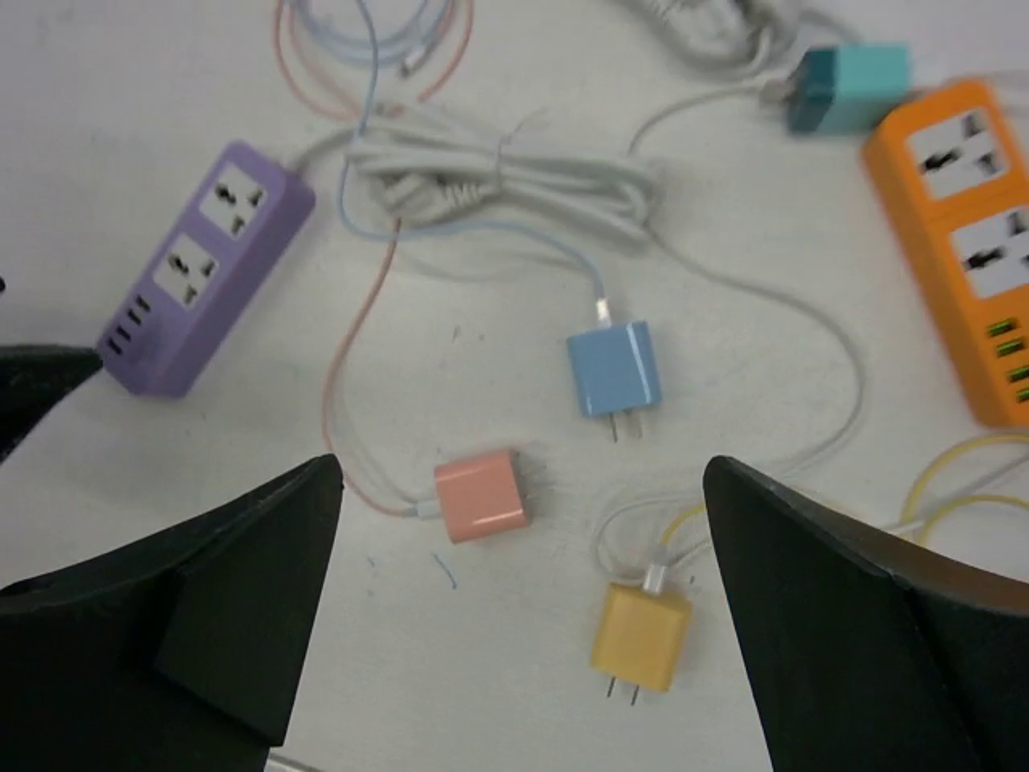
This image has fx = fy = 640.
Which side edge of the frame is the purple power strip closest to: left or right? Left
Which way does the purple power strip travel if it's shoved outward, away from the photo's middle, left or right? Left
